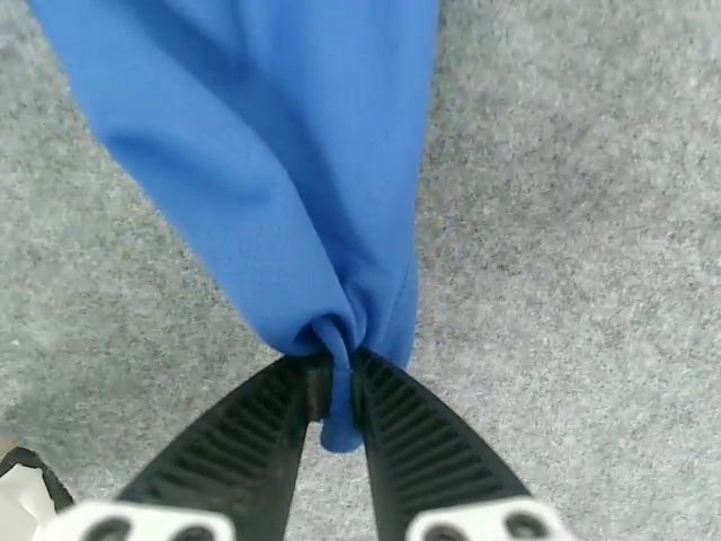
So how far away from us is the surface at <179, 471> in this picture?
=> Approximately 0.084 m
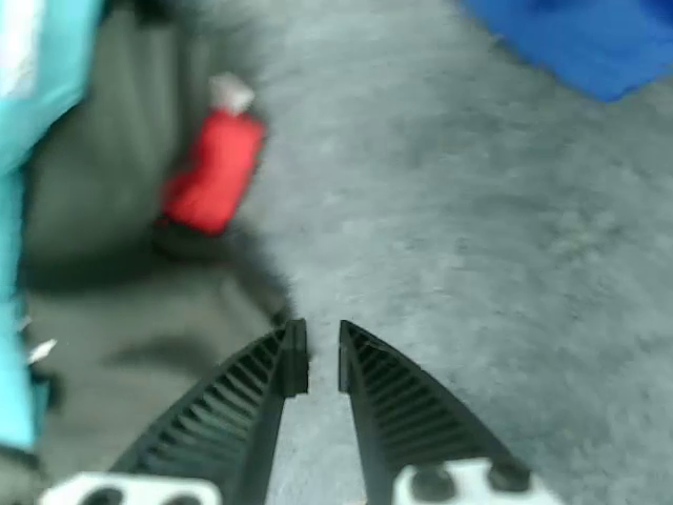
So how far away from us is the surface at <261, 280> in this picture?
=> Approximately 0.251 m
